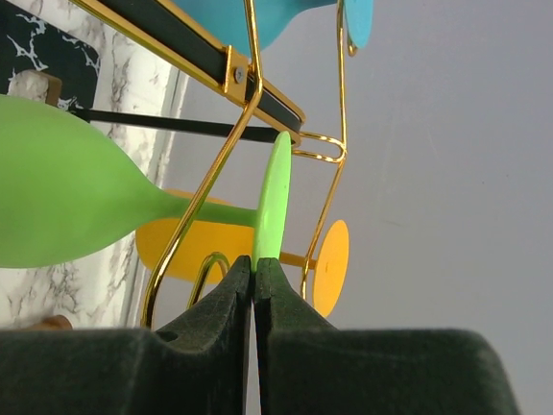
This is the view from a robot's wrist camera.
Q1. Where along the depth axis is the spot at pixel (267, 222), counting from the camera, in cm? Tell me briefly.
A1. Roughly 14.3 centimetres from the viewpoint.

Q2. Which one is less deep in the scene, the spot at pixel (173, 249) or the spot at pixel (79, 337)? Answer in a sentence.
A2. The spot at pixel (79, 337) is closest.

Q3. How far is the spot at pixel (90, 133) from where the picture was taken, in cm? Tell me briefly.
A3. 16.0 centimetres, roughly.

